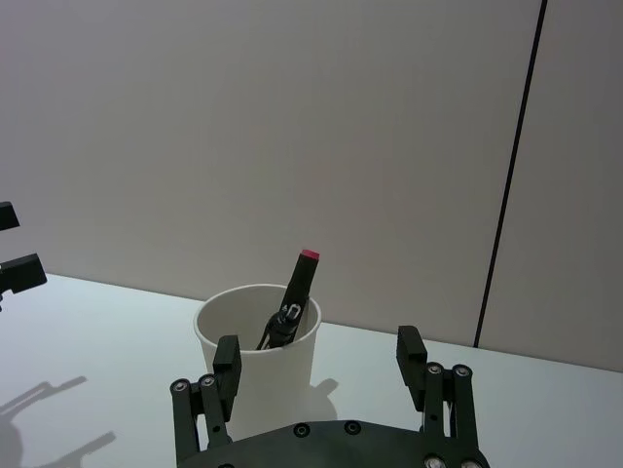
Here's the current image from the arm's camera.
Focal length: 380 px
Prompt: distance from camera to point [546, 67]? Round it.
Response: Point [546, 67] sits about 31 centimeters away.

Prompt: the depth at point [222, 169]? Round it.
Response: Estimated at 43 centimeters.

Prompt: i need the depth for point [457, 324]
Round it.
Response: Point [457, 324] sits about 42 centimeters away.

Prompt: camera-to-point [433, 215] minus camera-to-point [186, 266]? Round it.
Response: Looks like -11 centimeters.

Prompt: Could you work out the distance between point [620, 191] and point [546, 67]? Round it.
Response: 12 centimeters

